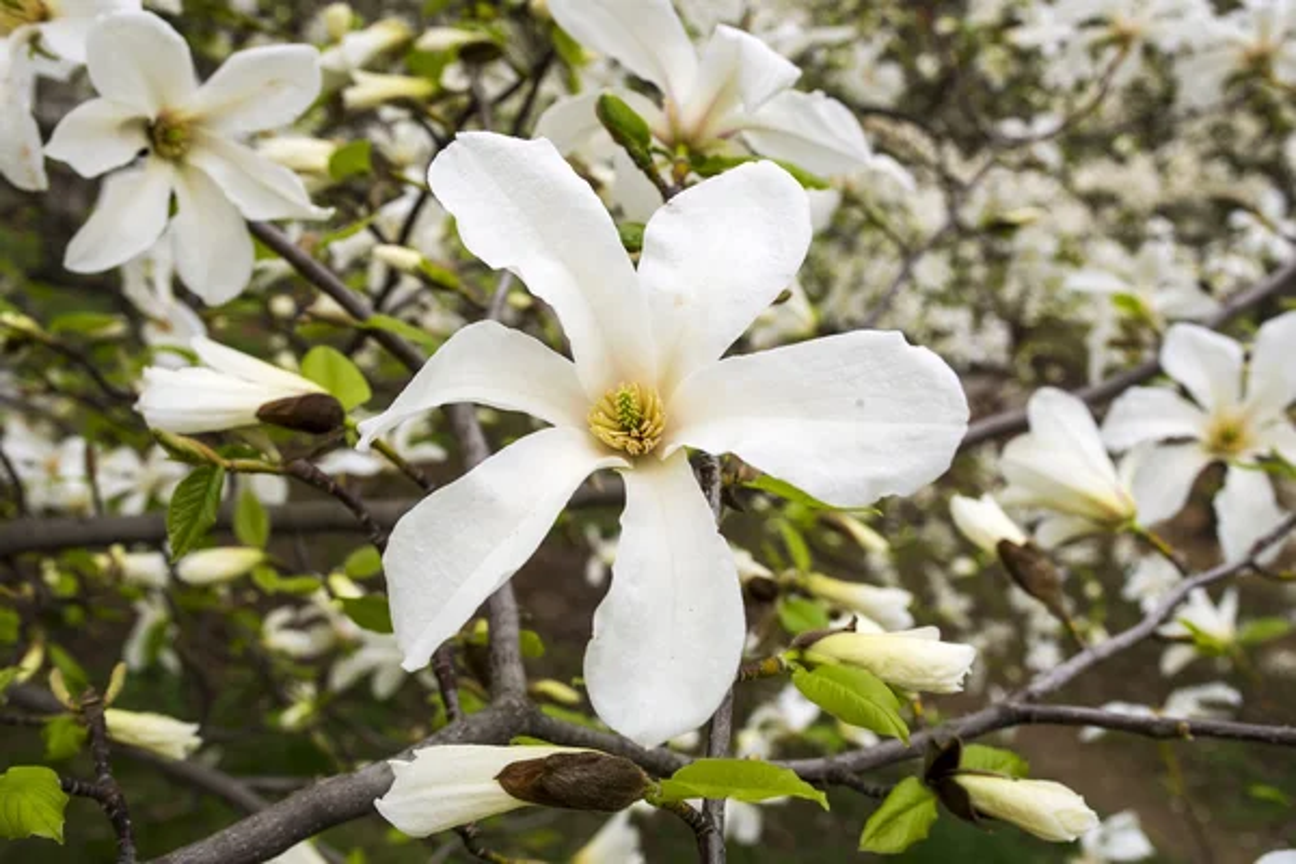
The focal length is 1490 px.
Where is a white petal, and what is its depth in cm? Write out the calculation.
Location: (666, 612)
Opposite edges: (655, 746), (679, 454)
Apparent span = √((679 - 655)² + (746 - 454)²) = 293 px
True span ≈ 5.2 cm
Distance from the camera = focal length × true span / apparent span = 1490 × 5.2 / 293 = 26.4 cm
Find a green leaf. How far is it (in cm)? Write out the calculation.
Location: (737, 783)
Opposite edges: (664, 780), (826, 795)
Apparent span = √((826 - 664)² + (795 - 780)²) = 163 px
True span ≈ 3.0 cm
Distance from the camera = focal length × true span / apparent span = 1490 × 3.0 / 163 = 27.4 cm
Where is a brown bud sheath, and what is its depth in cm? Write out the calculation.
Location: (575, 783)
Opposite edges: (495, 778), (649, 783)
Apparent span = √((649 - 495)² + (783 - 778)²) = 154 px
True span ≈ 2.8 cm
Distance from the camera = focal length × true span / apparent span = 1490 × 2.8 / 154 = 27.1 cm
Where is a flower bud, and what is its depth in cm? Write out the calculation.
Location: (901, 657)
Opposite edges: (811, 646), (970, 666)
Apparent span = √((970 - 811)² + (666 - 646)²) = 160 px
True span ≈ 3.3 cm
Distance from the camera = focal length × true span / apparent span = 1490 × 3.3 / 160 = 30.7 cm
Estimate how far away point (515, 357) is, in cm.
28.9
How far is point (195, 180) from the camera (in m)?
0.403
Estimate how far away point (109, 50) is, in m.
0.365
